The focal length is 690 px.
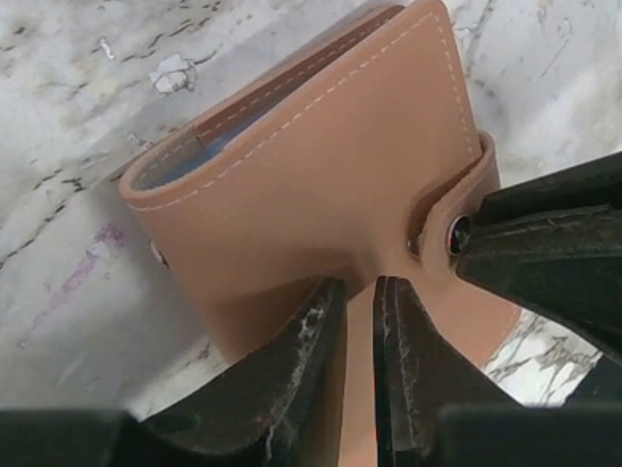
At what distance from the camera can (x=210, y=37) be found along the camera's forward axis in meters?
0.132

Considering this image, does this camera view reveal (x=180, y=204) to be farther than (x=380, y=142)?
No

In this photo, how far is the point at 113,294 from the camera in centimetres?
13.8

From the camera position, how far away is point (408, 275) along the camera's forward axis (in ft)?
0.530

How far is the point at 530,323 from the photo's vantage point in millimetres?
247

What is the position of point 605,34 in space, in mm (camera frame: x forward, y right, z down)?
(216, 98, -67)

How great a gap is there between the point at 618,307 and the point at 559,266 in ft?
0.053

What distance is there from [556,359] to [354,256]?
158 millimetres

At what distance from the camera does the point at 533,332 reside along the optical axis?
0.252 meters

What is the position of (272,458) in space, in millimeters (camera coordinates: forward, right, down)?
(63, -3, 20)

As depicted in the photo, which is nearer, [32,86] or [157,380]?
[32,86]

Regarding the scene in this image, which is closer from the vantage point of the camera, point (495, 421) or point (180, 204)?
point (495, 421)

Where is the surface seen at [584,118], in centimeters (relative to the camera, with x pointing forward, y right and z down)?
(22.5, 9.4, -3.9)

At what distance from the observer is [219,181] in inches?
4.86

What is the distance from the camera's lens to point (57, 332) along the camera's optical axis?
134 millimetres

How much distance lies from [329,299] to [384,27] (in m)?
0.055

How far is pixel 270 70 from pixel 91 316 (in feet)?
0.195

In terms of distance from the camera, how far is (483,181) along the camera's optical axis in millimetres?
163

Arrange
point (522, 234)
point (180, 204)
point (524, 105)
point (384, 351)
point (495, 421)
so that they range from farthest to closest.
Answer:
point (524, 105)
point (522, 234)
point (180, 204)
point (384, 351)
point (495, 421)

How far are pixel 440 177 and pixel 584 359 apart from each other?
0.568ft

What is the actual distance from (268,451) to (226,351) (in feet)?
0.263

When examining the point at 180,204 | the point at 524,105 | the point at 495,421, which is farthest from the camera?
the point at 524,105

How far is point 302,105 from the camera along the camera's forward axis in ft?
0.420
